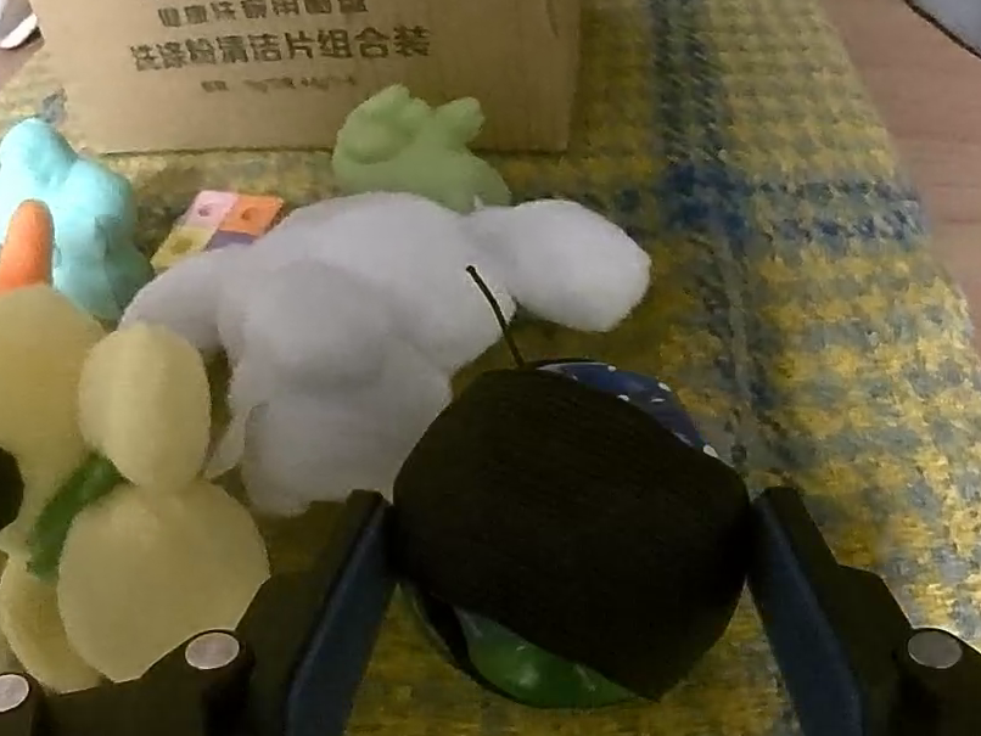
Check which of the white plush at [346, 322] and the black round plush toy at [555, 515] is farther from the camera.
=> The white plush
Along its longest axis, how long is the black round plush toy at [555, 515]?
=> 5.5 cm
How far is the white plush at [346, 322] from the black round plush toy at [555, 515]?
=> 7.9 cm
